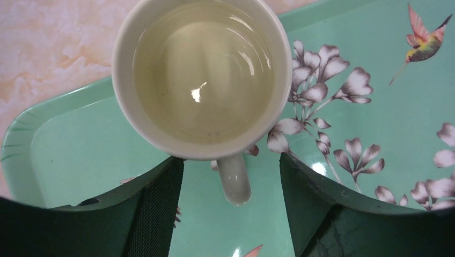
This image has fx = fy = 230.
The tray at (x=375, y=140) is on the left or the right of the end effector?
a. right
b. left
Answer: a. right
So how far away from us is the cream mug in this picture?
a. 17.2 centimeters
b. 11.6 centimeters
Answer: b. 11.6 centimeters
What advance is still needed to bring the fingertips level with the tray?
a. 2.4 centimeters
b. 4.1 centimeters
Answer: b. 4.1 centimeters
